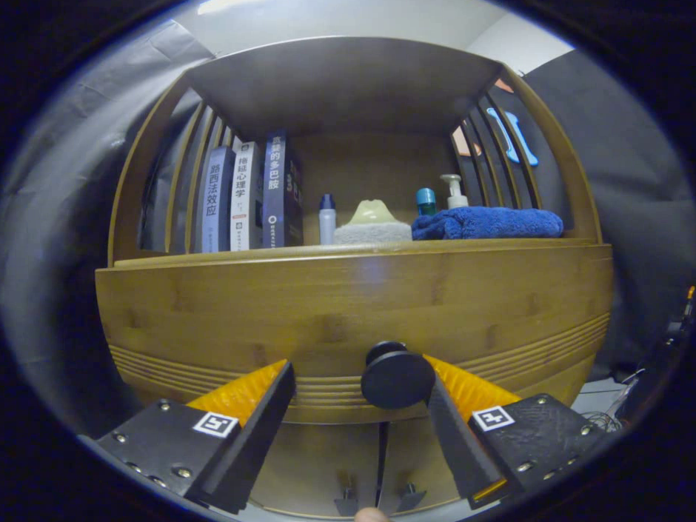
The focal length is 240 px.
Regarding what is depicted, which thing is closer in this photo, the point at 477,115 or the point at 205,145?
the point at 205,145

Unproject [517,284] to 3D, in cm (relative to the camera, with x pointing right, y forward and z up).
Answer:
(12.6, 14.7, -1.9)

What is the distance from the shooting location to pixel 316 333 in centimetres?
14.4

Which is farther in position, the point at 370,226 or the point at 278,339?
the point at 370,226

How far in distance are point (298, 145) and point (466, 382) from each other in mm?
620

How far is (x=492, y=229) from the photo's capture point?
21.8 cm

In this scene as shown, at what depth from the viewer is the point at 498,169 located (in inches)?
14.14

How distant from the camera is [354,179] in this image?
1.732ft

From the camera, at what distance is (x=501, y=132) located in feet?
1.023

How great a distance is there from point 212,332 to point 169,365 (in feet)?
0.220

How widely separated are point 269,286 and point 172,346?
10.4 cm

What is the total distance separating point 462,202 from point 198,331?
0.486m

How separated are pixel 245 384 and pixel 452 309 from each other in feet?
0.448

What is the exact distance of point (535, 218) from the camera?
0.216 meters

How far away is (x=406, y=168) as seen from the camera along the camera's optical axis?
0.531m

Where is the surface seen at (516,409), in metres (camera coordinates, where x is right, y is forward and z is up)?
(0.066, 0.059, -0.066)

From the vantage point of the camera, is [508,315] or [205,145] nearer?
[508,315]

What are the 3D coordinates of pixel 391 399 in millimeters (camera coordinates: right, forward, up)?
(24, 113, -88)

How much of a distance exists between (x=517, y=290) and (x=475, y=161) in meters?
0.416

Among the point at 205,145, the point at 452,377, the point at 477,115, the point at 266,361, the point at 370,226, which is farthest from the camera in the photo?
the point at 477,115

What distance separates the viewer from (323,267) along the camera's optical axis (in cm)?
14.5

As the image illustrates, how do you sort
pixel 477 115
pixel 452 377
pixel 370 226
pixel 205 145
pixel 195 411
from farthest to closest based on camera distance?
pixel 477 115
pixel 205 145
pixel 370 226
pixel 452 377
pixel 195 411

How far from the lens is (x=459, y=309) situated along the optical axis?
14.6cm
